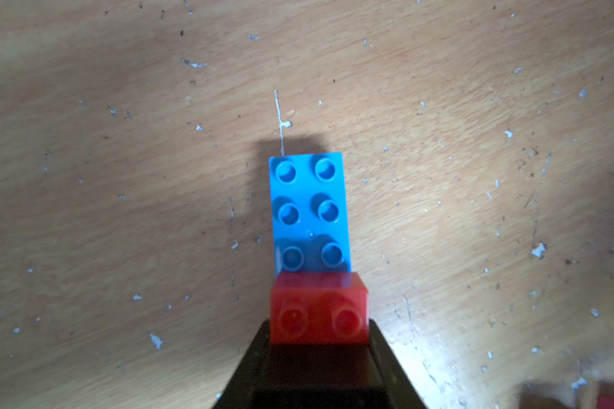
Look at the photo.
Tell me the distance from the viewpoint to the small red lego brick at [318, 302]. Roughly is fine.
3 inches
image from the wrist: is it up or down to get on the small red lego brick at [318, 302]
Up
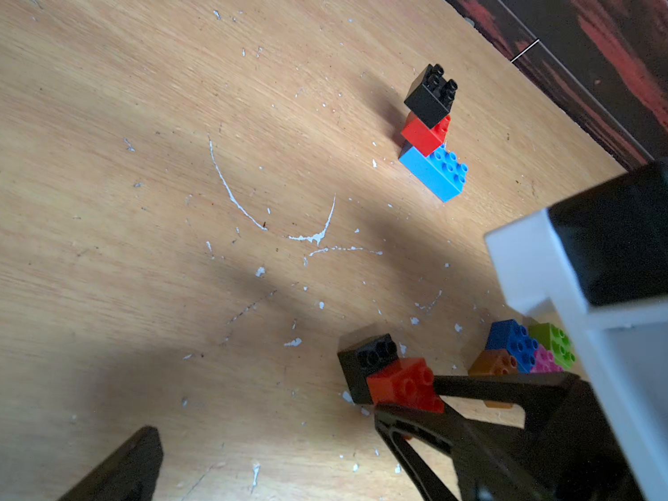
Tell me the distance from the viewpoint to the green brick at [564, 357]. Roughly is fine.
11 inches
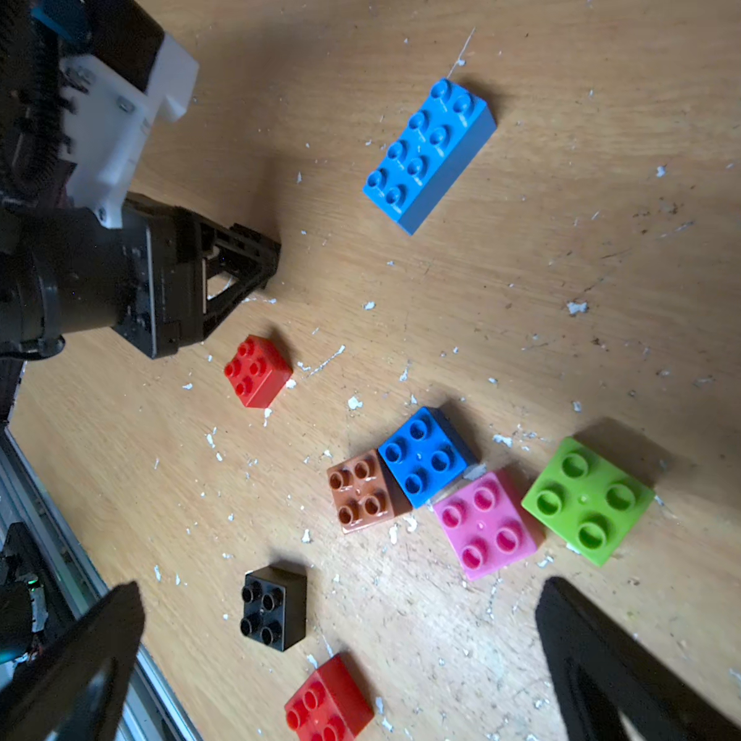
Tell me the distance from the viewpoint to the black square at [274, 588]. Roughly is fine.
9 inches
